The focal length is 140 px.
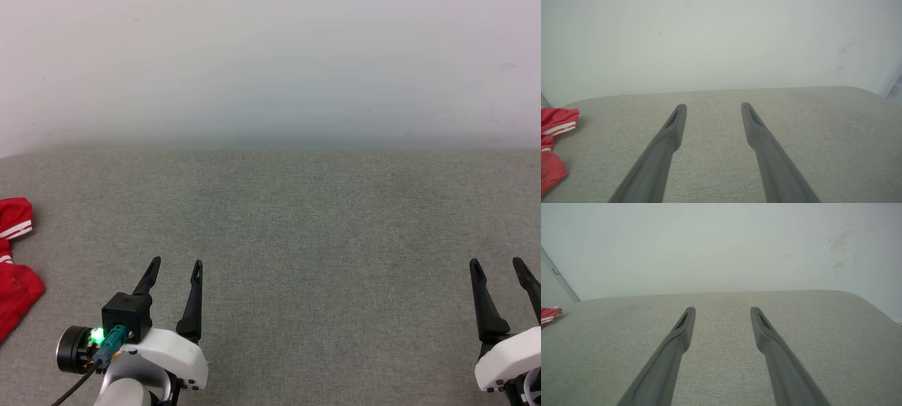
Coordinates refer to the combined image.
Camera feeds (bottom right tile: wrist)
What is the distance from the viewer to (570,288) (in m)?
0.796

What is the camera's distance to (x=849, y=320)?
28.9 centimetres

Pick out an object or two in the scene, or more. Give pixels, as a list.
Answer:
- garment (549, 314)

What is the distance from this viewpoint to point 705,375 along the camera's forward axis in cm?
21.6

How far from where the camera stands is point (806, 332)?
0.270 meters

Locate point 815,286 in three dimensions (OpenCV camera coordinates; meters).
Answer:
(0.409, -0.068, 0.585)

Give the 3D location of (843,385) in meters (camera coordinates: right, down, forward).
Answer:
(0.177, 0.119, 0.186)

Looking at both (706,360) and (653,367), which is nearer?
(653,367)

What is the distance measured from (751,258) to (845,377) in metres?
0.475

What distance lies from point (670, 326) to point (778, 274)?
0.479m

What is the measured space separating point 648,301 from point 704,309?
22.8 centimetres

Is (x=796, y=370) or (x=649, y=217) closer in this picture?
(x=796, y=370)

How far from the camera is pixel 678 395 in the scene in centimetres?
19.7

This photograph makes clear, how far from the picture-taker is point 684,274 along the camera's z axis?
63.9 centimetres

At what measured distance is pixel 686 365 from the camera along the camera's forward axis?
235mm

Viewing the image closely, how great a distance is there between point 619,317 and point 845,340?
54.3cm

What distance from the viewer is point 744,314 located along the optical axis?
0.336m

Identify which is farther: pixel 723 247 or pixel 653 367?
pixel 723 247
